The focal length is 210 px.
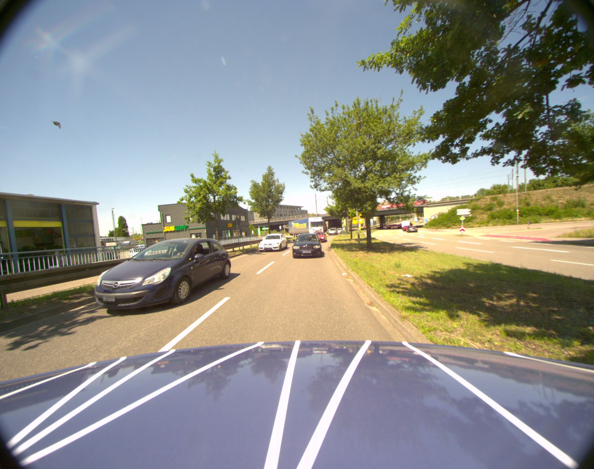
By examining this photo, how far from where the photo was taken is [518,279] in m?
5.50

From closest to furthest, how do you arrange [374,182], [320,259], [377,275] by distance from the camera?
[377,275] < [374,182] < [320,259]

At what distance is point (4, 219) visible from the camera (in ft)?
47.1

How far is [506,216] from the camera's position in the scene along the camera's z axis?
41154 millimetres

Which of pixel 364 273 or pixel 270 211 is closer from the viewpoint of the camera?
pixel 364 273

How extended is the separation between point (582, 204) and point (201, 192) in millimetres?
61345

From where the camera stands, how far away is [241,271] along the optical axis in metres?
9.30

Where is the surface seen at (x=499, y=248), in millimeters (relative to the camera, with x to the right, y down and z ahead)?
(13190, 752, 13638)

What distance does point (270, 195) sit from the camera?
24.7 m

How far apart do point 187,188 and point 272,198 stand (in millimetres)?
12215

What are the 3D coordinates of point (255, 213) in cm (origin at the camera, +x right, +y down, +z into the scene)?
(-553, -306, 2680)

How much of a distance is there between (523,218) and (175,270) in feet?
180

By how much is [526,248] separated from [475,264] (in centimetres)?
981

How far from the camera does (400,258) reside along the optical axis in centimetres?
997

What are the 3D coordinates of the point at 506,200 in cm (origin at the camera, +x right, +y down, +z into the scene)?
(4531, -804, 4547)

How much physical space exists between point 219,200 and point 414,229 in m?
41.1

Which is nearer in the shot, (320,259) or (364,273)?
(364,273)

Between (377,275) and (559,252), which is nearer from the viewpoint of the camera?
(377,275)

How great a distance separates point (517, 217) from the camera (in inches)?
1496

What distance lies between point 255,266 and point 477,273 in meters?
8.66

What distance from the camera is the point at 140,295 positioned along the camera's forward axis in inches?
160

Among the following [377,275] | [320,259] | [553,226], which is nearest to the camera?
[377,275]

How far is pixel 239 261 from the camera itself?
12680 mm
